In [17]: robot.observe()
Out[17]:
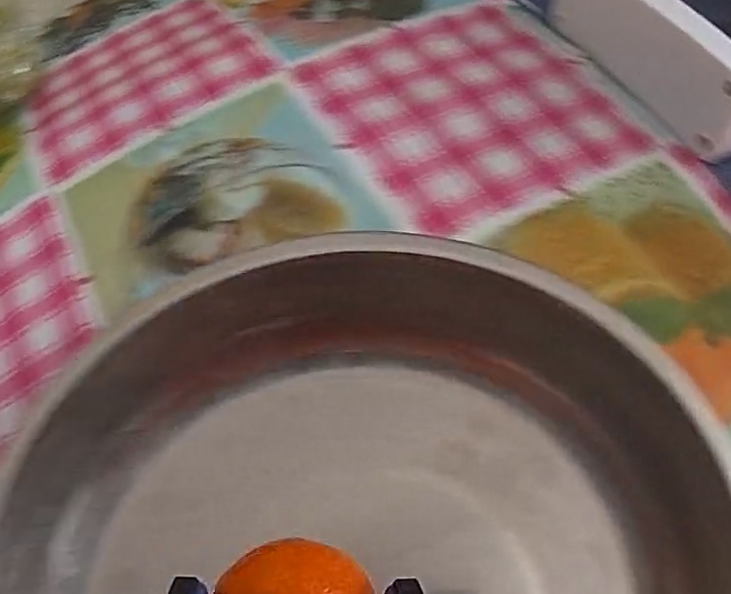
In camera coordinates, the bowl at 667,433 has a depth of 153 millimetres.
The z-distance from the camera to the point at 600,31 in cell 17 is 261 millimetres.
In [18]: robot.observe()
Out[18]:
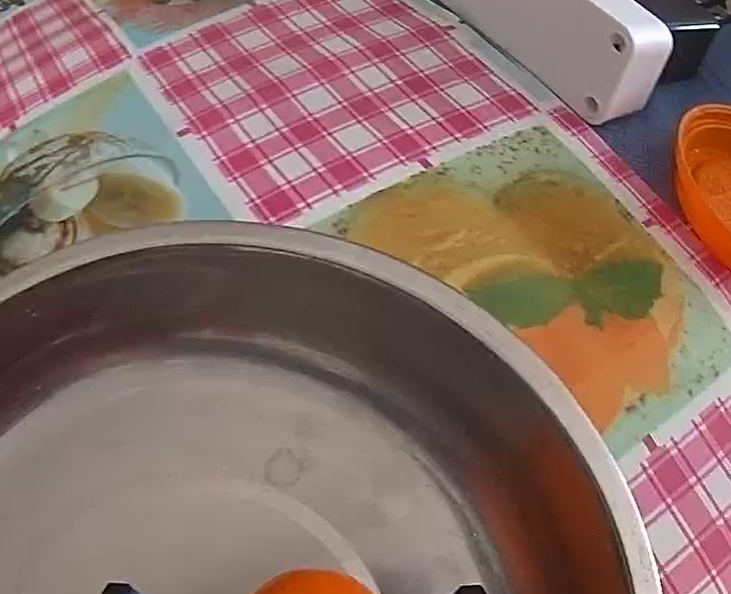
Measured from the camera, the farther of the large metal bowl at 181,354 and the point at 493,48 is the point at 493,48.
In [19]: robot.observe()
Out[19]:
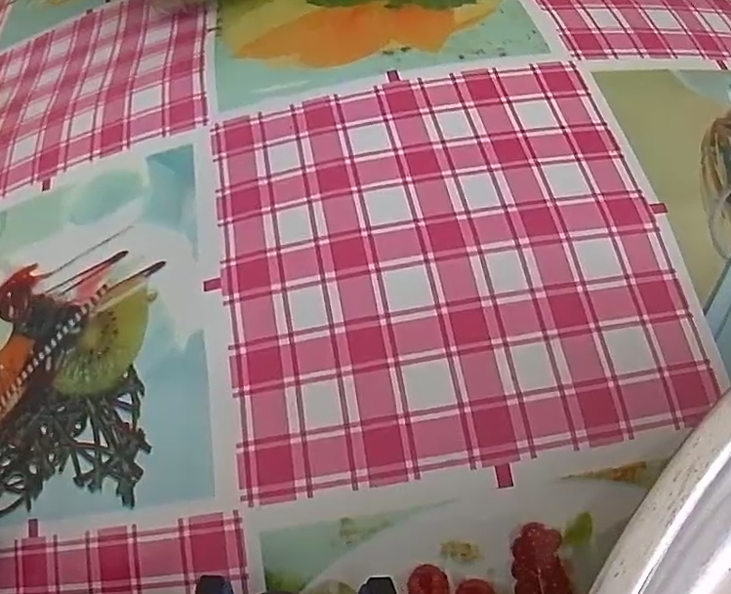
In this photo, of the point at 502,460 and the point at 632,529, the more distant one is the point at 502,460.
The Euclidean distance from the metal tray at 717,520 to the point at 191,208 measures 162 millimetres.
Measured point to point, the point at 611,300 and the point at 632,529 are 71 millimetres apart.
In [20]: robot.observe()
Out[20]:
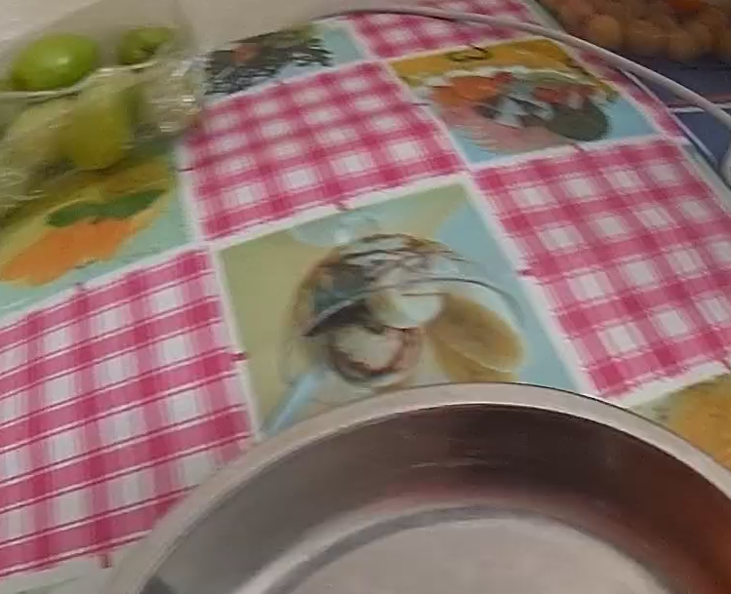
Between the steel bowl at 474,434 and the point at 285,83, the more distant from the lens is the point at 285,83.
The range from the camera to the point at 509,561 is 170 millimetres.
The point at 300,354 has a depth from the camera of 225 millimetres.
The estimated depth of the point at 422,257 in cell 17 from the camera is 179 millimetres.
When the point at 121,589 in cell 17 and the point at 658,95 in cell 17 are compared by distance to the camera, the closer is the point at 121,589 in cell 17.
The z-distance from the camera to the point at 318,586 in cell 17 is 104 millimetres.
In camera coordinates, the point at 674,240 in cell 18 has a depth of 201 millimetres.
